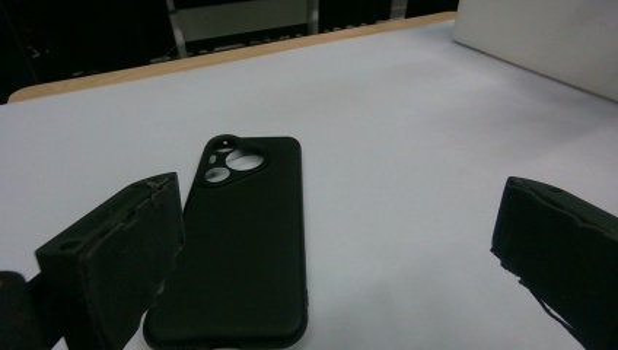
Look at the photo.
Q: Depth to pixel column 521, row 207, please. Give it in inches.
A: 3.1 in.
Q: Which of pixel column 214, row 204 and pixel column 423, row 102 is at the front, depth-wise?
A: Pixel column 214, row 204, it seems.
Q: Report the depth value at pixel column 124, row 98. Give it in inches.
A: Somewhere near 13.2 in.
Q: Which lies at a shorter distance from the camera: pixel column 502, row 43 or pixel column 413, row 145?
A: Pixel column 413, row 145 is closer.
